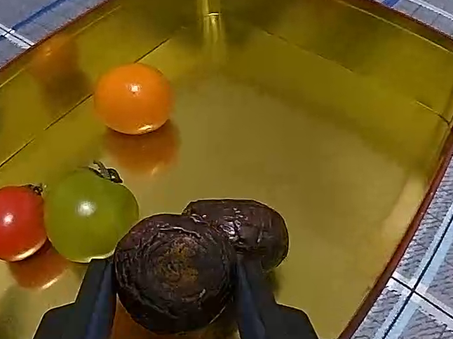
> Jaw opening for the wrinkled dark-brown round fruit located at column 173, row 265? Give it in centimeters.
3.2 centimeters
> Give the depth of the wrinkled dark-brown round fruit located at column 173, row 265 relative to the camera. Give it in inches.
Approximately 4.5 inches.
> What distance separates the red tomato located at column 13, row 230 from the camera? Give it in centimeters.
I'd estimate 16.1 centimeters.
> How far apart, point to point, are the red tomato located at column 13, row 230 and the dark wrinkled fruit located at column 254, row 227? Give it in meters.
Straight line: 0.093 meters.
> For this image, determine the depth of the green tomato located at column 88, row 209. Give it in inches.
6.1 inches, roughly.
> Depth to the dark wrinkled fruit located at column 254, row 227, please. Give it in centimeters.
I'd say 13.5 centimeters.
